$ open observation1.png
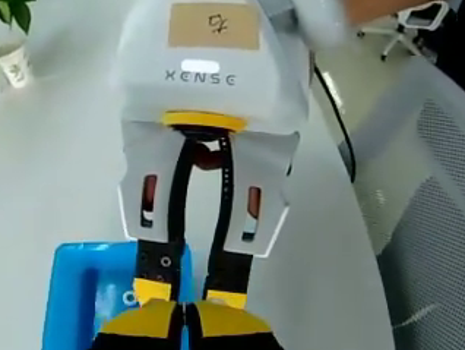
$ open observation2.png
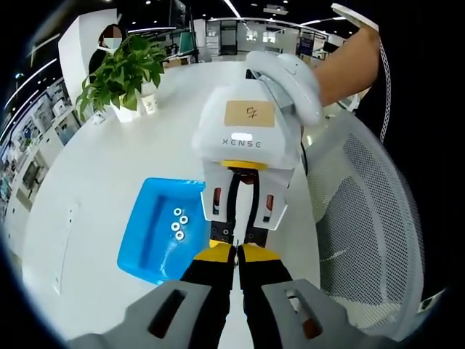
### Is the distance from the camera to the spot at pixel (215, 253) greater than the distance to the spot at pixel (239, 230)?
no

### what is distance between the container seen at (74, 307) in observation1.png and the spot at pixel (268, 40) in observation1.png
276 millimeters

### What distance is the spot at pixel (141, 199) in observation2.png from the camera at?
226 millimeters

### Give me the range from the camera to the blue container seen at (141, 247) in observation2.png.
207 millimeters

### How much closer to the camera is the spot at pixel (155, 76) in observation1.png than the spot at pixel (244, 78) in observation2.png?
708 millimeters

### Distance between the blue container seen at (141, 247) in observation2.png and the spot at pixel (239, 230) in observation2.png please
174 millimeters

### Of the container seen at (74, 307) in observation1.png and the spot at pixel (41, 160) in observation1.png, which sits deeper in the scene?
the spot at pixel (41, 160) in observation1.png

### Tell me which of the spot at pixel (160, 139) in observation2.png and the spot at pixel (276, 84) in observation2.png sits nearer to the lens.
the spot at pixel (276, 84) in observation2.png

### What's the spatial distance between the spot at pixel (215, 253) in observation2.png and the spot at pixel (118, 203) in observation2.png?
302 millimeters

